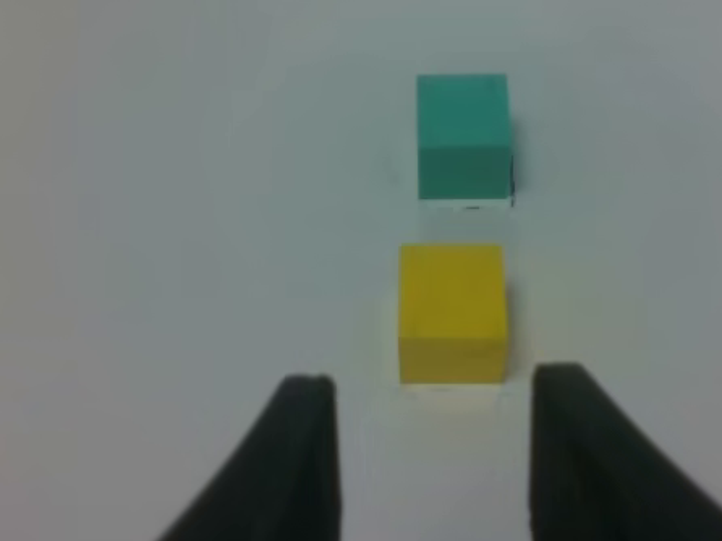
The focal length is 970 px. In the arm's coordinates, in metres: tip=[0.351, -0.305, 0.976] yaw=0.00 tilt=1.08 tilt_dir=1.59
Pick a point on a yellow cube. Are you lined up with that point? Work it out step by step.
Yellow cube: pixel (452, 311)
Going straight down, the gripper lands: below the image
Error right in the image: about 0.012 m
Error up in the image: about 0.138 m
Image right, in the arm's axes = (cos(yaw), sin(yaw)) = (cos(0.00), sin(0.00)) = (1.000, 0.000)
Image up, in the arm's axes = (-sin(yaw), cos(yaw)) = (0.000, 1.000)
Move = error right * image right + error up * image up = 0.012 * (1.000, 0.000) + 0.138 * (0.000, 1.000) = (0.012, 0.138) m
Goal = tip + move = (0.351, -0.305) + (0.012, 0.138) = (0.363, -0.167) m
Distance to move = sqrt(0.012^2 + 0.138^2) = 0.139 m
Lined up (within 0.02 m)? 0.139 >= 0.02, so no
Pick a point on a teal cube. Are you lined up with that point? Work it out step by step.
Teal cube: pixel (465, 135)
Going straight down, the gripper lands: below the image
Error right in the image: about 0.022 m
Error up in the image: about 0.224 m
Image right, in the arm's axes = (cos(yaw), sin(yaw)) = (cos(0.00), sin(0.00)) = (1.000, 0.000)
Image up, in the arm's axes = (-sin(yaw), cos(yaw)) = (0.000, 1.000)
Move = error right * image right + error up * image up = 0.022 * (1.000, 0.000) + 0.224 * (0.000, 1.000) = (0.022, 0.224) m
Goal = tip + move = (0.351, -0.305) + (0.022, 0.224) = (0.373, -0.081) m
Distance to move = sqrt(0.022^2 + 0.224^2) = 0.225 m
Lined up (within 0.02 m)? 0.225 >= 0.02, so no
